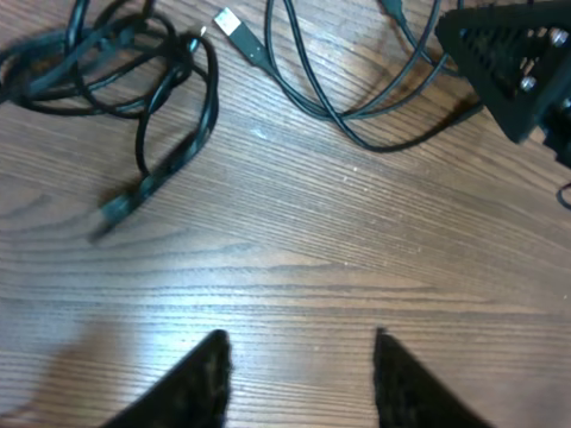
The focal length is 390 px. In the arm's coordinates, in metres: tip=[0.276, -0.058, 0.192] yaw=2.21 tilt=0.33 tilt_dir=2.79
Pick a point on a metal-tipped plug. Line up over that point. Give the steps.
Metal-tipped plug: at (232, 24)
Going straight down, the gripper lands at: (230, 186)
Offset right in the picture ~ 0.006 m
Offset up in the picture ~ 0.108 m
Picture right, in the arm's axes = (cos(yaw), sin(yaw)) = (cos(2.21), sin(2.21)) = (-0.597, 0.803)
Picture up, in the arm's axes = (-sin(yaw), cos(yaw)) = (-0.803, -0.597)
Move = offset right * picture right + offset up * picture up = 0.006 * (-0.597, 0.803) + 0.108 * (-0.803, -0.597) = (-0.090, -0.060) m
New position = tip + move = (0.276, -0.058) + (-0.090, -0.060) = (0.186, -0.118) m
Distance to move = sqrt((-0.090)**2 + (-0.060)**2) = 0.108 m
Lined up to begin with (within 0.02 m)? 0.108 >= 0.02, so no
